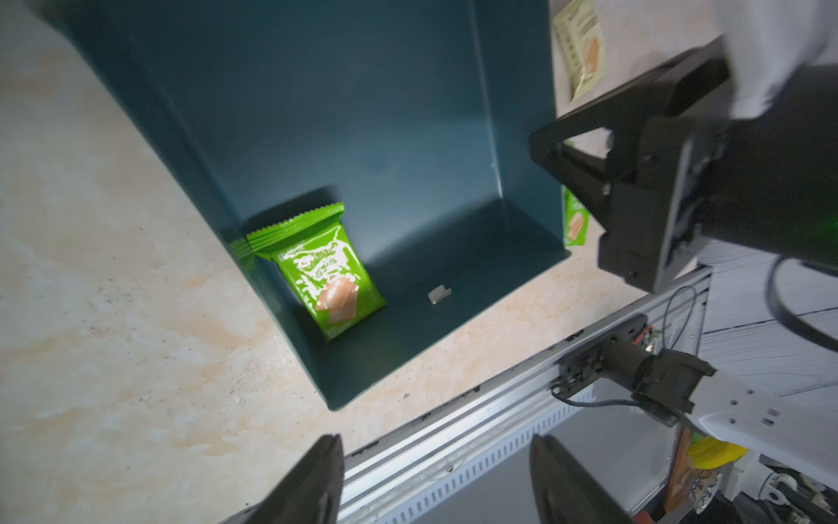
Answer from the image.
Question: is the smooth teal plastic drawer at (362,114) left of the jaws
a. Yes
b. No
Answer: a

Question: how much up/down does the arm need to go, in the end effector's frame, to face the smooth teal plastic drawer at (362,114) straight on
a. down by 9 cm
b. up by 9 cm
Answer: b

